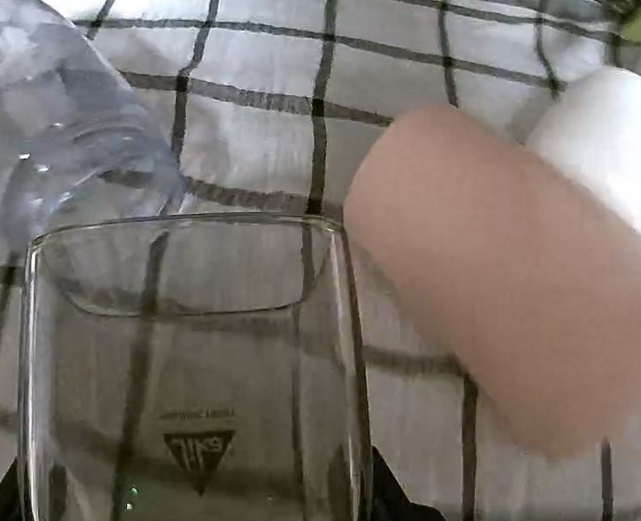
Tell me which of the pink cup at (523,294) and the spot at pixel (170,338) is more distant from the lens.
pink cup at (523,294)
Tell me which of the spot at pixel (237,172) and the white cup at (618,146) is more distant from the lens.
spot at pixel (237,172)
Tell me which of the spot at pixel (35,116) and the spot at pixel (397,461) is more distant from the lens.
spot at pixel (397,461)
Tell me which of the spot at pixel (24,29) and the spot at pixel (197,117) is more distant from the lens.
spot at pixel (197,117)
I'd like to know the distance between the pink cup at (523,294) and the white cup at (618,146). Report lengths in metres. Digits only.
0.080
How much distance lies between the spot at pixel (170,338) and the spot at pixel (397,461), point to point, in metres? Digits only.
0.100
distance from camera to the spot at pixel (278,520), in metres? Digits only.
0.083
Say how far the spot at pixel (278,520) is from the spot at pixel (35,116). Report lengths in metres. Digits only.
0.130
